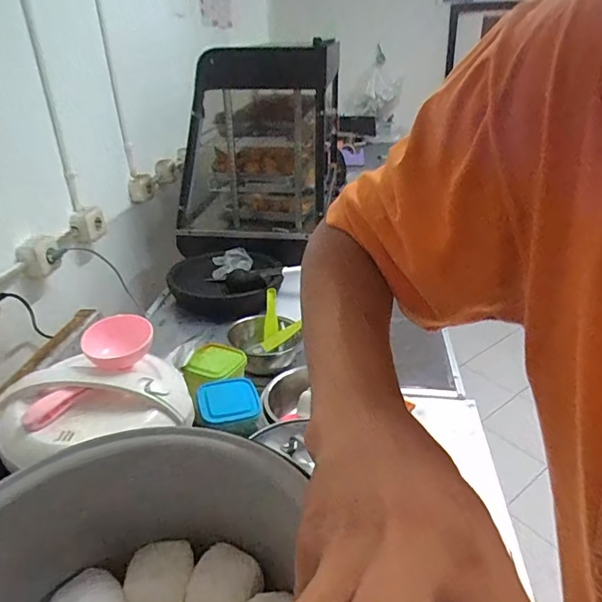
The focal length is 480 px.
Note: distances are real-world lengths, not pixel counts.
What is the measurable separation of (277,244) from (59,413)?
38.87 inches

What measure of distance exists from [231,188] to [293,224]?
23.6cm

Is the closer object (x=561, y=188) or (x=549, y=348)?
(x=561, y=188)

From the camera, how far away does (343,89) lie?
2.703m

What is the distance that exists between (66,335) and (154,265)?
0.830m

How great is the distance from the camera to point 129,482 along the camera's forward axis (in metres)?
0.500

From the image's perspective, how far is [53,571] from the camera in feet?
1.586

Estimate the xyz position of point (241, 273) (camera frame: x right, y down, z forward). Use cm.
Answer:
(-17.5, -8.0, 139.9)

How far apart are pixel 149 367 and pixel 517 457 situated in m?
1.612

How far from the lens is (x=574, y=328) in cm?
25.2

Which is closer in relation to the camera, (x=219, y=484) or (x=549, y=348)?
(x=549, y=348)

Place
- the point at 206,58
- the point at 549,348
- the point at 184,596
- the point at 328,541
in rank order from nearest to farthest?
the point at 328,541, the point at 549,348, the point at 184,596, the point at 206,58

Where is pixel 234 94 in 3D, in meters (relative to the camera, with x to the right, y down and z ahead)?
(-0.186, -0.575, 1.330)

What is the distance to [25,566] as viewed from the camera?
46.1cm

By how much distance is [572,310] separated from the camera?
0.824ft

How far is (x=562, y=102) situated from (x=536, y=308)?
113mm

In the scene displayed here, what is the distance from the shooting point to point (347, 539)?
0.598 feet

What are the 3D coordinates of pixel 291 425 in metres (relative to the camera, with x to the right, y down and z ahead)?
(-0.015, 0.201, 0.766)

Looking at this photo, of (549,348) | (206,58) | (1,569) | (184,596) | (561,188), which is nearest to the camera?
(561,188)

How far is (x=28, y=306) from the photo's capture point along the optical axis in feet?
3.538

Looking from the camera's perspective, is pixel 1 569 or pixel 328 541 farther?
pixel 1 569

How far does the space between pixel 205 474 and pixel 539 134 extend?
1.444 feet

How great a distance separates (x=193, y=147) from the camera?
1.344 m
